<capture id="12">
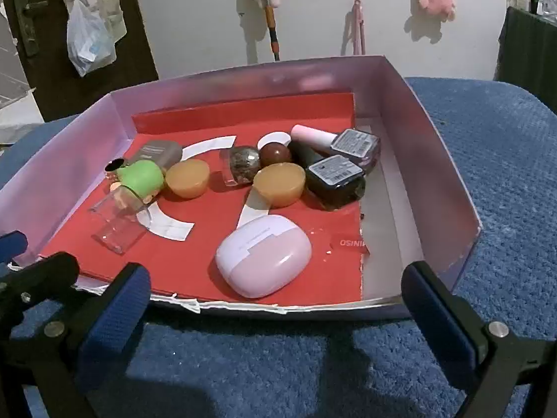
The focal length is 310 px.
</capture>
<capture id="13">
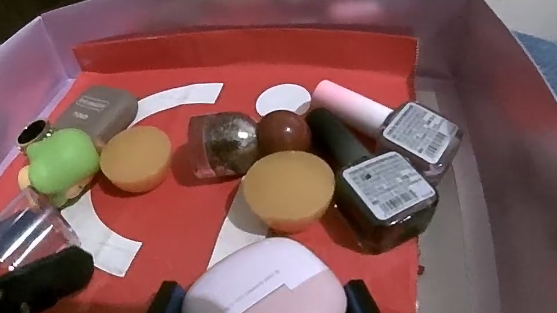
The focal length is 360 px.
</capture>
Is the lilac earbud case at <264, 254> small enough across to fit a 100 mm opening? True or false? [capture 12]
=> true
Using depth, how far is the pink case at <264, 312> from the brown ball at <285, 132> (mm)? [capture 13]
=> Best guess: 87 mm.
